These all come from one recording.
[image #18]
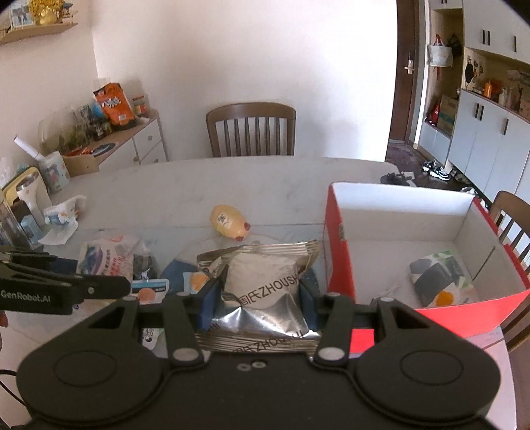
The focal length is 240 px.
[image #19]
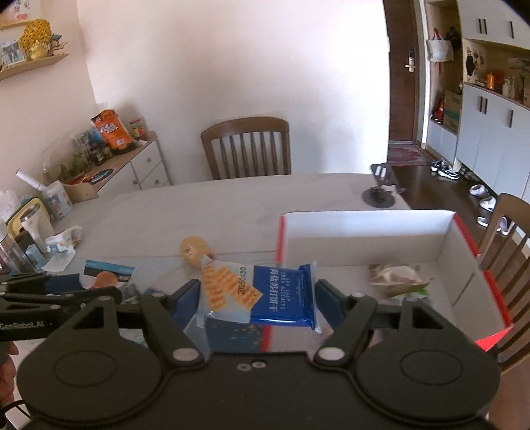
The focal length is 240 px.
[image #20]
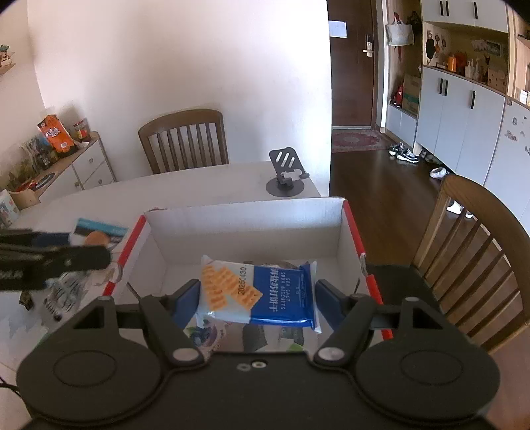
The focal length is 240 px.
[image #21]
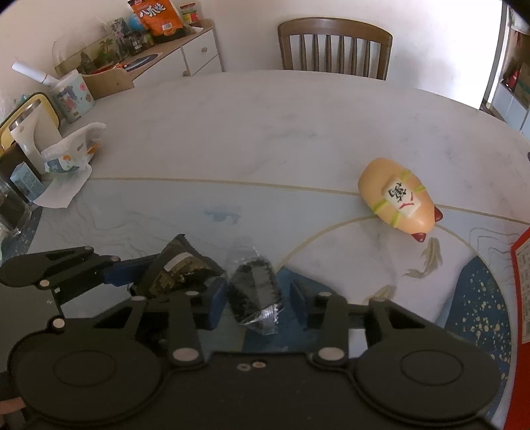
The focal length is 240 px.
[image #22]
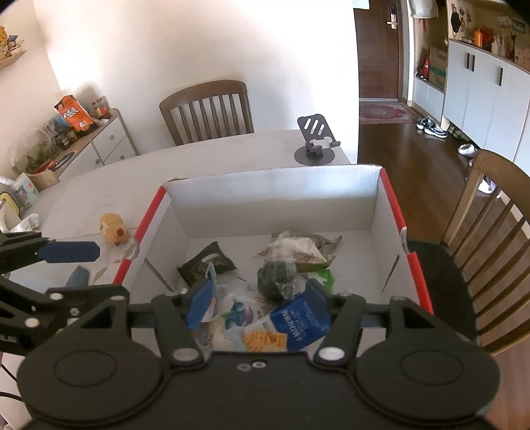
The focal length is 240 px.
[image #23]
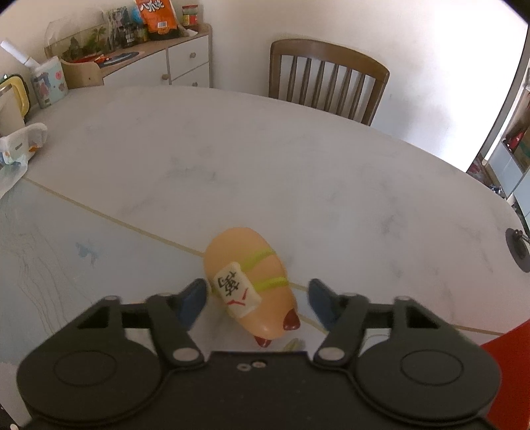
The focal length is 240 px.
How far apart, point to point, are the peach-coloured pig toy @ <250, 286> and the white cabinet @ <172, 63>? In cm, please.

I'd say 87.9 cm.

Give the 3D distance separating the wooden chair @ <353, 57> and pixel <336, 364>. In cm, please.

It's about 97.5 cm.

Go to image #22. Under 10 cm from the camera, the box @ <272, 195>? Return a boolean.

false

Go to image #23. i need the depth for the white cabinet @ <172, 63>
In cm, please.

It's 69.4 cm away.

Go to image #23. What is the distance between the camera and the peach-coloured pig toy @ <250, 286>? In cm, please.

Somewhere near 13.3 cm.

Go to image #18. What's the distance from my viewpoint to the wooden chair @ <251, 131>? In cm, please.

Depth: 124.1 cm.

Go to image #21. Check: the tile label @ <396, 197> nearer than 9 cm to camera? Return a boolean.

false

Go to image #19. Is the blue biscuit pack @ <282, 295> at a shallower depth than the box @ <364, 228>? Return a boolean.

true

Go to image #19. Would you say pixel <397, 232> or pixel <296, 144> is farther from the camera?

Pixel <296, 144>.

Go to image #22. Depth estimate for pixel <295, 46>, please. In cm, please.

The depth is 91.4 cm.

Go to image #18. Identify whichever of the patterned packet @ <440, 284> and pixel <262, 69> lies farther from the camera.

Farther: pixel <262, 69>

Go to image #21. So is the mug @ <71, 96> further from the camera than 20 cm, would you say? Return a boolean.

true

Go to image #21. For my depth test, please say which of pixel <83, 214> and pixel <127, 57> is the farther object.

Pixel <127, 57> is farther.

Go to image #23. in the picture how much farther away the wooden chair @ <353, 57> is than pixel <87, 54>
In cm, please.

About 17.5 cm further away.

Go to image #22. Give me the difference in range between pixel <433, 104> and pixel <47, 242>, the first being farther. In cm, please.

169.6 cm farther.

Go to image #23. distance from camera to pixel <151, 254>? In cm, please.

Estimated at 19.2 cm.

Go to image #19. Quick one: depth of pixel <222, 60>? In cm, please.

Roughly 99.5 cm.

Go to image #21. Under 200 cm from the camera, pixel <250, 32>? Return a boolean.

true

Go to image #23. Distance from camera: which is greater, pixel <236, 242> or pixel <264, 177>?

Pixel <264, 177>, it's more distant.

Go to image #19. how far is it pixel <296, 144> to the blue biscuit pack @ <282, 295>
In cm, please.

It's about 124.1 cm.

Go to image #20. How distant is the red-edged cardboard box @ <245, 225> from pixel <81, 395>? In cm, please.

approx 30.4 cm

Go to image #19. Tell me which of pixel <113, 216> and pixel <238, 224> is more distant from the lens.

Pixel <113, 216> is farther.

